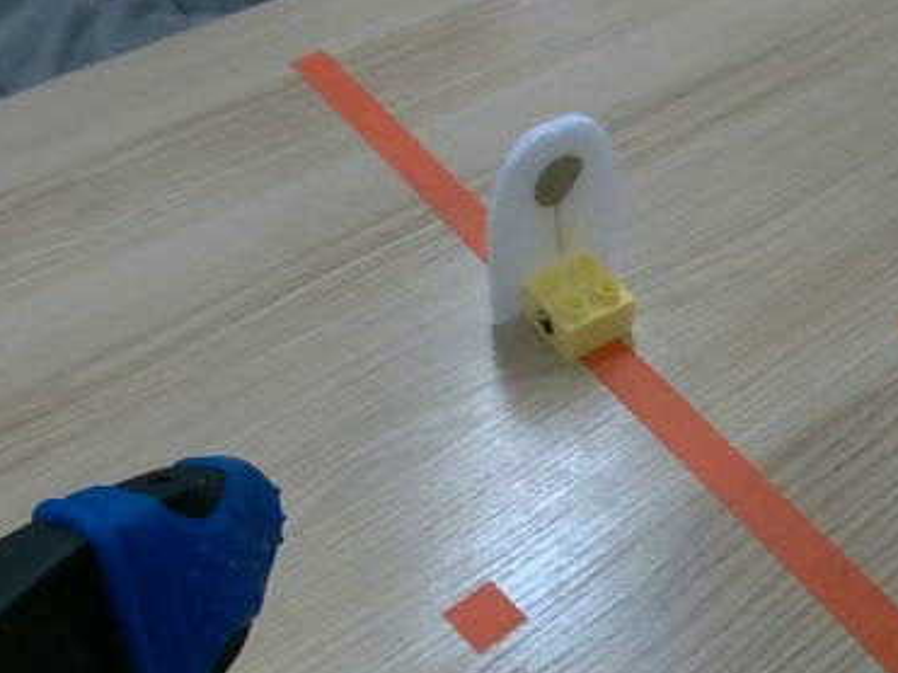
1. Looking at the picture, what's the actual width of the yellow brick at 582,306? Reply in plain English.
The yellow brick at 582,306 is roughly 0.037 metres across.
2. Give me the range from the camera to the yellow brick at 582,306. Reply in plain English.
The depth of the yellow brick at 582,306 is 0.366 metres.
